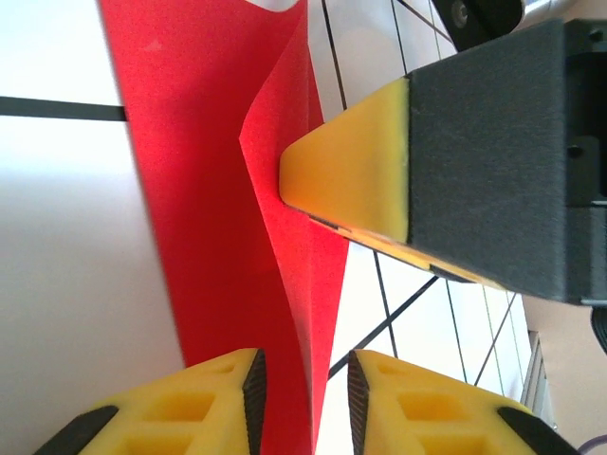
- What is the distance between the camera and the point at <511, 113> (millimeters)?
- 74 millimeters
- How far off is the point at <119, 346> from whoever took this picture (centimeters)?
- 8.7 centimeters
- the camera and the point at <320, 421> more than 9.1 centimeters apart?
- Yes
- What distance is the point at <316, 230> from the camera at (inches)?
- 5.9 inches
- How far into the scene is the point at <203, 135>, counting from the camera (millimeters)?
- 114 millimeters
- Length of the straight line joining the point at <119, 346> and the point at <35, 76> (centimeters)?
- 6.3 centimeters
